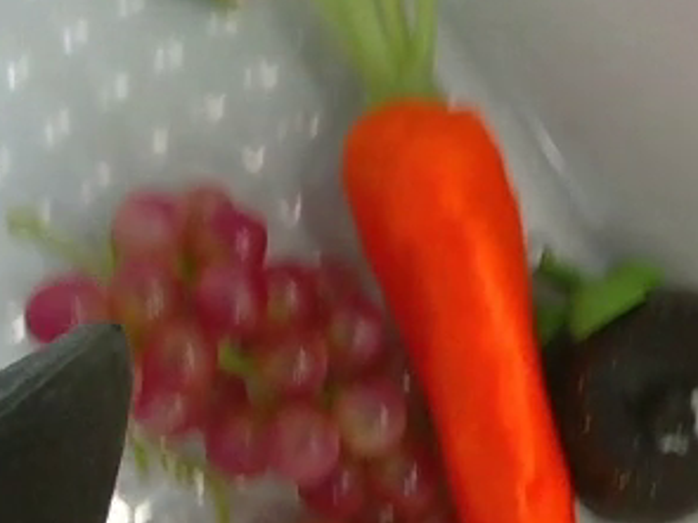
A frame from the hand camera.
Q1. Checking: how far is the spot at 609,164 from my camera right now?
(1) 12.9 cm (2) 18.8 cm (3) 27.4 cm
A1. (3) 27.4 cm

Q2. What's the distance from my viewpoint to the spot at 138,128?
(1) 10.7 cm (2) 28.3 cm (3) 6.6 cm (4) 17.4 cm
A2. (2) 28.3 cm

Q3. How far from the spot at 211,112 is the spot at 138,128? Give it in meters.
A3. 0.020 m

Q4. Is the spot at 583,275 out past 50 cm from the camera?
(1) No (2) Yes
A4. (1) No

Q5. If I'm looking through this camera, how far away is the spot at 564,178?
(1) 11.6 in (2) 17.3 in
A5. (1) 11.6 in

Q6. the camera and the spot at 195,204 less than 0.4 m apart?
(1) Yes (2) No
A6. (1) Yes

